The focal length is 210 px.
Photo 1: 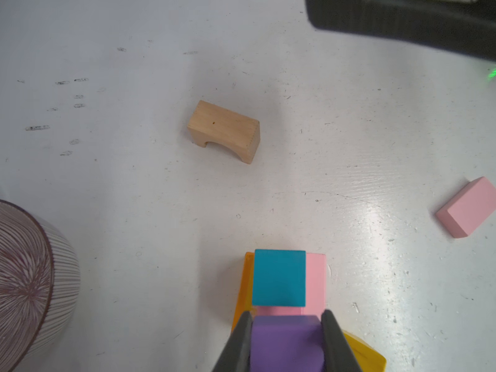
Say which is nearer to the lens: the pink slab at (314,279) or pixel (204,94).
pink slab at (314,279)
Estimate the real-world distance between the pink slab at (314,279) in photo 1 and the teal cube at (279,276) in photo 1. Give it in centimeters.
4.0
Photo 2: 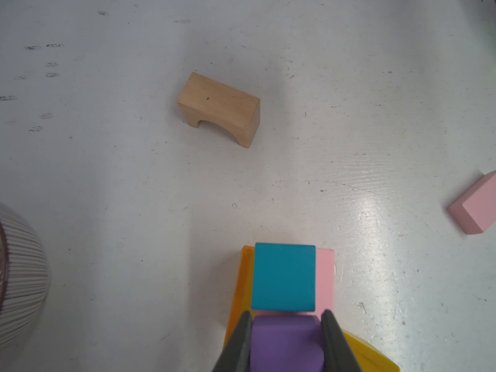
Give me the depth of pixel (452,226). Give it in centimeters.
16.1
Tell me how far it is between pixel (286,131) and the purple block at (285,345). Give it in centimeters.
16.5
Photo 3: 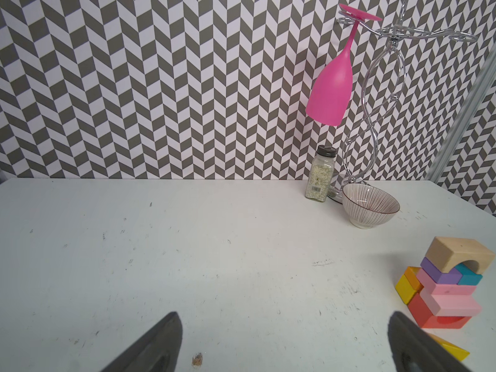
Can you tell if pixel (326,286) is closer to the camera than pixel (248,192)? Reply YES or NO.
YES.
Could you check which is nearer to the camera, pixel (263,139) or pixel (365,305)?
pixel (365,305)
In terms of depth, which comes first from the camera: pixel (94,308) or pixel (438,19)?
pixel (94,308)
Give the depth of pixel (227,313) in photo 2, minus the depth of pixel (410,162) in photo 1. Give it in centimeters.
-4.3
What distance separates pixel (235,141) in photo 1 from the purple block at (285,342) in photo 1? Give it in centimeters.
15.2
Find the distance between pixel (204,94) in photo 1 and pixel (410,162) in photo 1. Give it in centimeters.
23.7
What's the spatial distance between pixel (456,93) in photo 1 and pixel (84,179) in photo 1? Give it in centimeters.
41.9
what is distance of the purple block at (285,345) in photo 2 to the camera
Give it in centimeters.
7.9
